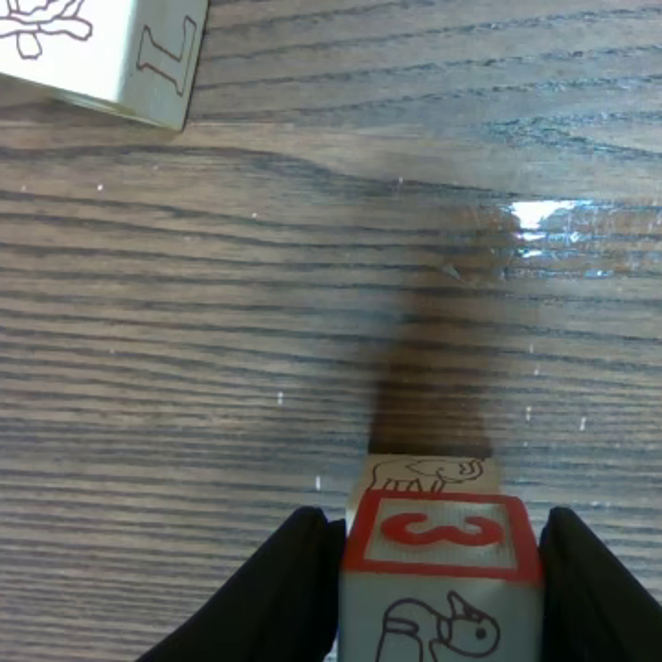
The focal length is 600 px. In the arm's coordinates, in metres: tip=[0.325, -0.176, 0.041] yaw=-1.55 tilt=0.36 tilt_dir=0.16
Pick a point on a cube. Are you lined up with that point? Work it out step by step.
Cube: pixel (109, 52)
Going straight down, the gripper lands at: (413, 543)
Offset right in the image ≈ -0.058 m
Offset up in the image ≈ 0.082 m
Image right, in the arm's axes = (cos(yaw), sin(yaw)) = (cos(-1.55), sin(-1.55)) = (0.021, -1.000)
Image up, in the arm's axes = (-sin(yaw), cos(yaw)) = (1.000, 0.021)
Move = offset right · image right + offset up · image up = -0.058 · (0.021, -1.000) + 0.082 · (1.000, 0.021) = (0.081, 0.060) m
Target = tip + move = (0.325, -0.176) + (0.081, 0.060) = (0.406, -0.116) m
Length of the move = √(0.081² + 0.060²) = 0.101 m
Lined up (within 0.02 m)? 0.101 ≥ 0.02, so no
